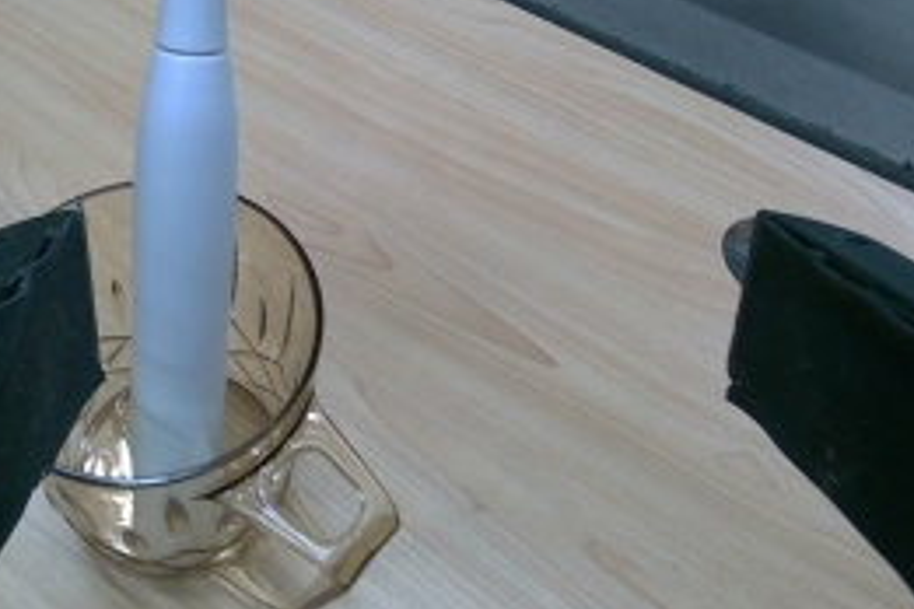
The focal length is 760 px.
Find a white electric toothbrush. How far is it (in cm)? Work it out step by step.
Position in the image: (187, 113)
Opposite edges: (142, 125), (237, 126)
Size in the image = sqrt((237 - 142)^2 + (126 - 125)^2) = 95 px
Actual size ≈ 2.0 cm
Depth = focal length * actual size / size in the image = 760 * 2.0 / 95 = 16.0 cm
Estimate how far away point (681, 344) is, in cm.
29.5
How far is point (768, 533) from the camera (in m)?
0.253
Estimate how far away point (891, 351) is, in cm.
7.0
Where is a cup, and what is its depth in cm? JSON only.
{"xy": [218, 519], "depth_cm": 18.9}
